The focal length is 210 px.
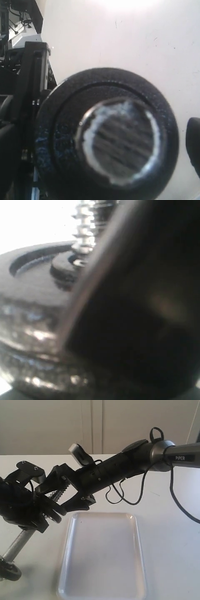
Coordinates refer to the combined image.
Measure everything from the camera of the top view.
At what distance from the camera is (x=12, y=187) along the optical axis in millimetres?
99

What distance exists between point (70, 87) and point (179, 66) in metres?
0.163

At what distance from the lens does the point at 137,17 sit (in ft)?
0.976

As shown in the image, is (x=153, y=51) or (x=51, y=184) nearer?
(x=51, y=184)

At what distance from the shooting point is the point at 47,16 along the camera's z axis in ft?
2.625

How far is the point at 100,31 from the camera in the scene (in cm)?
39.4

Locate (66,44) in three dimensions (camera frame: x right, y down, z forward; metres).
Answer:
(-0.092, -0.154, 0.565)

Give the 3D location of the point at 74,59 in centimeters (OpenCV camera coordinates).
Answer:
(-6.3, -10.0, 50.5)

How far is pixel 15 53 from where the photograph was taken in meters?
1.471

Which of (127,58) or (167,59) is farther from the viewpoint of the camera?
(127,58)

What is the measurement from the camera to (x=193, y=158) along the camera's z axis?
0.298 ft

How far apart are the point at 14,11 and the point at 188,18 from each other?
125.0 centimetres

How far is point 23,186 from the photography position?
0.378 ft

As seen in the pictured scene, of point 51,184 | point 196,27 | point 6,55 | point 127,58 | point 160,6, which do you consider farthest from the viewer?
point 6,55

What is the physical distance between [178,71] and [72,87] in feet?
0.531

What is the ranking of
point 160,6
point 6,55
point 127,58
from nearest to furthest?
point 160,6 → point 127,58 → point 6,55

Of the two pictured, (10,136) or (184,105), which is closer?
(10,136)

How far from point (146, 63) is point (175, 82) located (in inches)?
2.33

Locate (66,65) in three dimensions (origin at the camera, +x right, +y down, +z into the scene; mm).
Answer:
(-89, -92, 550)

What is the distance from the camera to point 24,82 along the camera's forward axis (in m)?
0.131

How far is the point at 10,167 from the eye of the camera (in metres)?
0.093

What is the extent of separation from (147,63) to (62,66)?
36.0 cm

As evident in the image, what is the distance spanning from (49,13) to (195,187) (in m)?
0.812
